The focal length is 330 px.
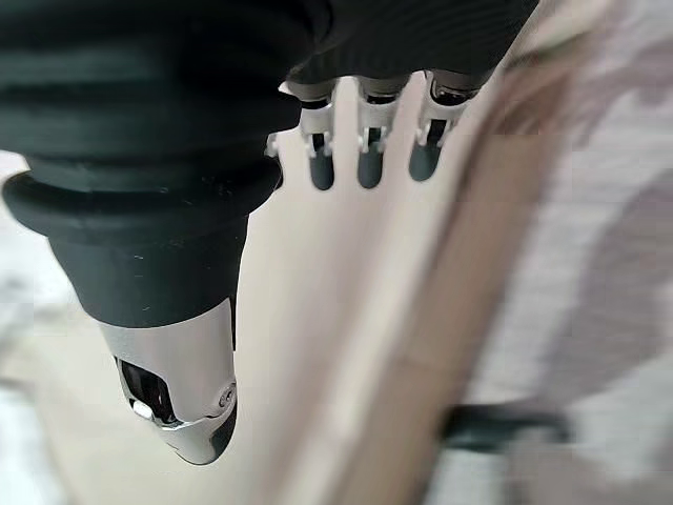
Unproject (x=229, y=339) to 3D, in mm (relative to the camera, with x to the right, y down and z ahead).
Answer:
(-22, 17, 80)

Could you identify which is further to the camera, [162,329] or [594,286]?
[594,286]

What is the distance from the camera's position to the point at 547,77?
1.343 ft

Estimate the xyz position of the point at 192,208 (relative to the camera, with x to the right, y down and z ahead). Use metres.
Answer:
(-0.021, -0.010, 0.055)

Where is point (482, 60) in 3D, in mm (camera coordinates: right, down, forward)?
(46, -60, 95)

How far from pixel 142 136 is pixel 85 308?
0.121 feet

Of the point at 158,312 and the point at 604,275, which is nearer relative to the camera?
the point at 158,312

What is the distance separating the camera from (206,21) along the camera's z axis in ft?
0.148

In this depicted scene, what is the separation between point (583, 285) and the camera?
52.8 cm

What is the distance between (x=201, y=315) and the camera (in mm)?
69

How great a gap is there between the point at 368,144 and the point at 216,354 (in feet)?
0.437

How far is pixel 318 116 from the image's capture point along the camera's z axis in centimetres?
14.8

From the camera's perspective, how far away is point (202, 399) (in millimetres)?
79

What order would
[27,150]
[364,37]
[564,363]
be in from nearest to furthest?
[27,150]
[364,37]
[564,363]

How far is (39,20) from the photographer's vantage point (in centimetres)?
3.9

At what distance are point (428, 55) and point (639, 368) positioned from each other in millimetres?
618

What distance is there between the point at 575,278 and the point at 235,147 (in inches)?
25.12

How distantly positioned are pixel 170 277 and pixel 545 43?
0.533 m

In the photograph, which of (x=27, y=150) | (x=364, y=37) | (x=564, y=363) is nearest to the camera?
(x=27, y=150)

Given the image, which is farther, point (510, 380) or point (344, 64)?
point (510, 380)

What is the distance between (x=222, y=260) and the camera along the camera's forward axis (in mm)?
66

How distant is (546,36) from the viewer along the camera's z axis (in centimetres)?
40.1
